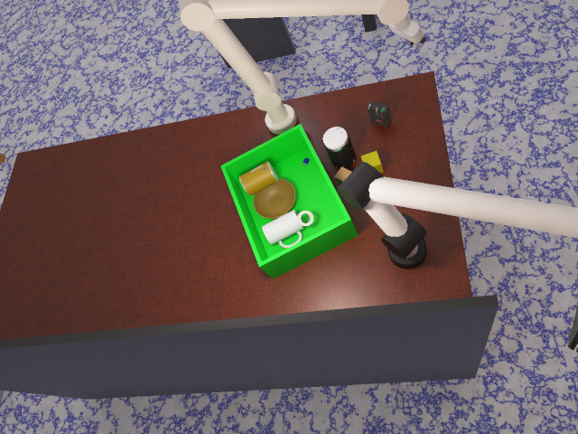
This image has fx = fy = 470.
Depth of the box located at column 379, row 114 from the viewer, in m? 1.52 m.
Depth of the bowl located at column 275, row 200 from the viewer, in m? 1.58 m.
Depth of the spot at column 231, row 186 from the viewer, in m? 1.52 m.
